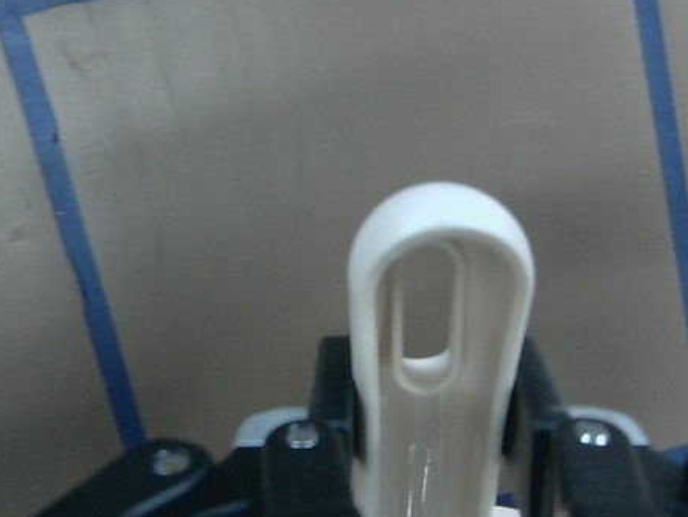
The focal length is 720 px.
**Does pixel [642, 364] lie farther from the camera than pixel [398, 415]?
A) No B) Yes**
B

**How much distance separates the camera from pixel [514, 281]?
A) 50.8 cm B) 101.2 cm C) 12.8 cm D) 25.5 cm**
C

**Say whether pixel [143, 173] sits closer to the lens than pixel [381, 306] does.
A) Yes B) No**
B

**How far from the camera would you say pixel [151, 416] is?
A) 43.3 cm B) 28.2 cm**
B

**Does pixel [342, 34] lie beyond 16 cm of the camera?
A) No B) Yes**
B

**Please determine how far apart pixel [143, 173] and pixel [514, 281] are.
A) 11.9 cm B) 17.8 cm**
B

